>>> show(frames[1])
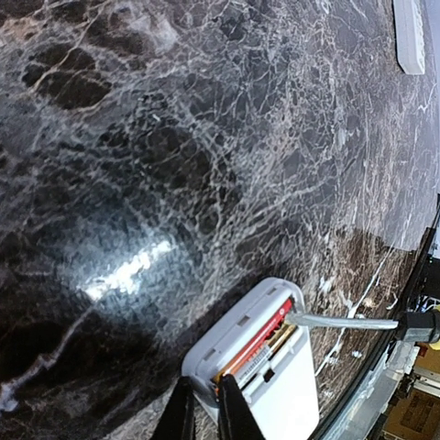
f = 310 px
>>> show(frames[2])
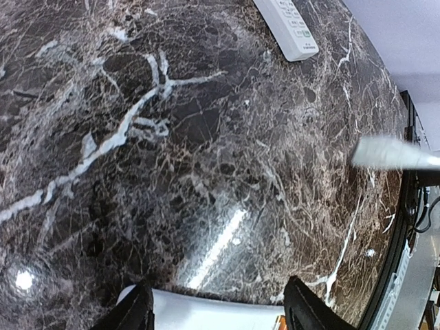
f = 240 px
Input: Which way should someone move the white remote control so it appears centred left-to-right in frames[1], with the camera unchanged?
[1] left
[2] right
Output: [1] left
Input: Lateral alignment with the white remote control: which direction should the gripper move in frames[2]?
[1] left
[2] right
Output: [2] right
